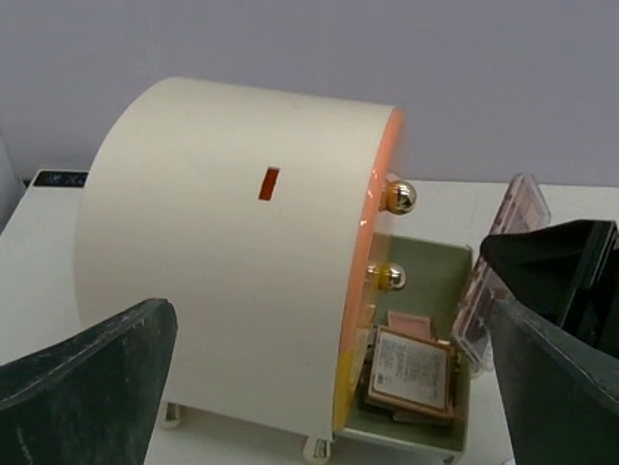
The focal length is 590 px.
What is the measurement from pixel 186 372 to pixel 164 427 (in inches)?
5.40

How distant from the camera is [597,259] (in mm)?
289

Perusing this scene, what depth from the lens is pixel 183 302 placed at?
340mm

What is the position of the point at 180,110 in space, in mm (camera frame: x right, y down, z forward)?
(-80, -76, 373)

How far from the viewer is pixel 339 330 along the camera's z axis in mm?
322

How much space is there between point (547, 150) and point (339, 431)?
0.532 metres

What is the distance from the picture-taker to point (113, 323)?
4.99 inches

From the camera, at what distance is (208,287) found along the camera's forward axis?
1.093 ft

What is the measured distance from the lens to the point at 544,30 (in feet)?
2.136

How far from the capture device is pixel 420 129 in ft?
2.404

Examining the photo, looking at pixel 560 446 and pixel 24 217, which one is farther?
pixel 24 217

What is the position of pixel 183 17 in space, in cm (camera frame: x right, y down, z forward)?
(-13.4, -23.1, 64.1)

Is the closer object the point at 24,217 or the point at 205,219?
the point at 205,219

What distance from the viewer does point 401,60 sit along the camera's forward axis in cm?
67.4

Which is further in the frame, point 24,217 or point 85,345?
point 24,217

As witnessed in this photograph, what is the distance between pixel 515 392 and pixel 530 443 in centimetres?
1.3

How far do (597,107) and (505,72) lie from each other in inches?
5.44

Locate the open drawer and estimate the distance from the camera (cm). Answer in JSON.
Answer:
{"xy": [434, 260], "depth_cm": 53.3}

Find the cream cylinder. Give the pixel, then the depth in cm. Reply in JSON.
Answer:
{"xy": [229, 242], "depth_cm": 32.8}
